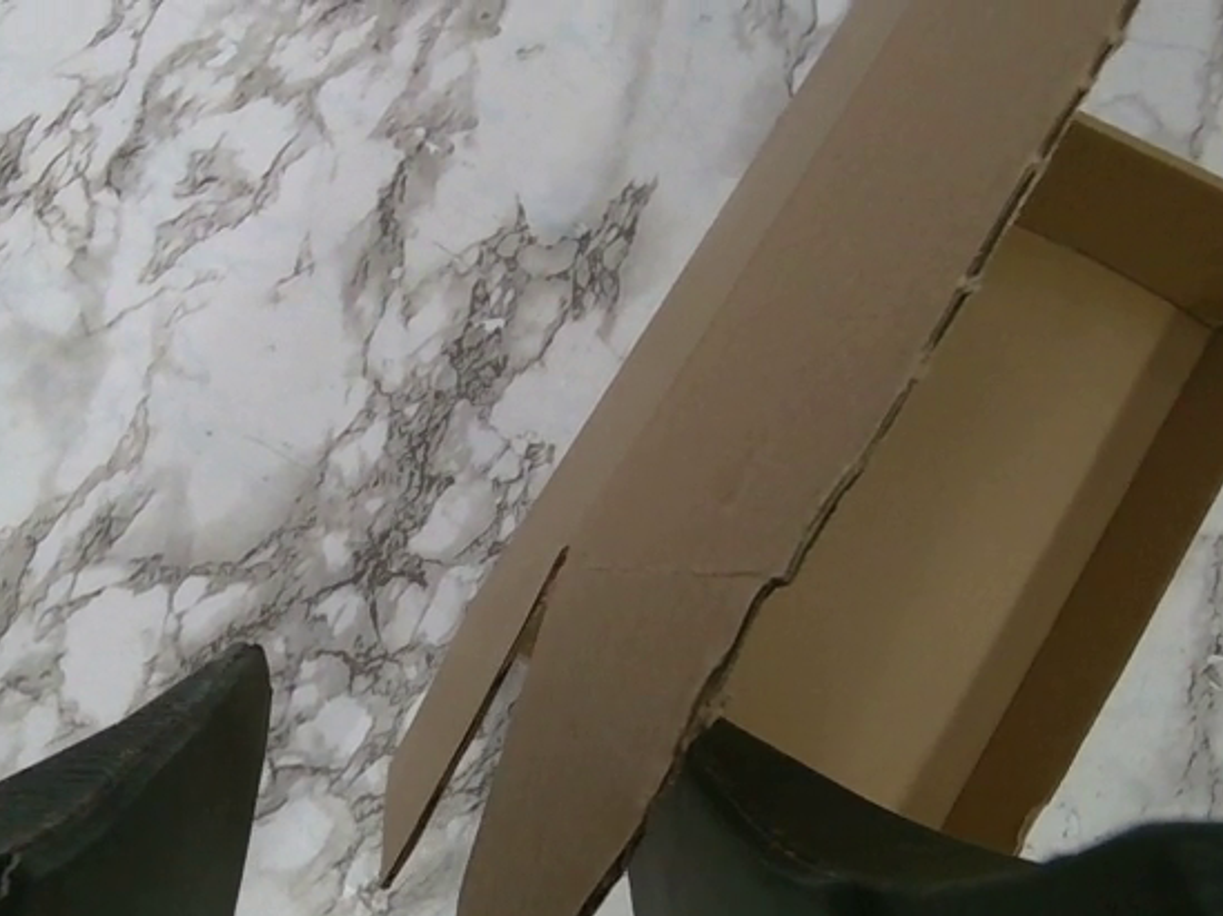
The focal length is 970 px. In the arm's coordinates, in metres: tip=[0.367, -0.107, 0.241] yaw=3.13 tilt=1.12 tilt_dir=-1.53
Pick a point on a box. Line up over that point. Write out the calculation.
Box: pixel (849, 544)
Where the gripper would land: (521, 741)
Error right in the picture: about 0.127 m
Error up in the picture: about 0.072 m
Picture right, in the arm's axes = (cos(yaw), sin(yaw)) = (cos(3.13), sin(3.13)) = (-1.000, 0.012)
Picture up, in the arm's axes = (-sin(yaw), cos(yaw)) = (-0.012, -1.000)
Move = error right * picture right + error up * picture up = 0.127 * (-1.000, 0.012) + 0.072 * (-0.012, -1.000) = (-0.128, -0.070) m
Target = tip + move = (0.367, -0.107) + (-0.128, -0.070) = (0.239, -0.177) m
Length of the move = sqrt((-0.128)^2 + (-0.070)^2) = 0.146 m
Lined up before the move (within 0.02 m)? 0.146 >= 0.02, so no
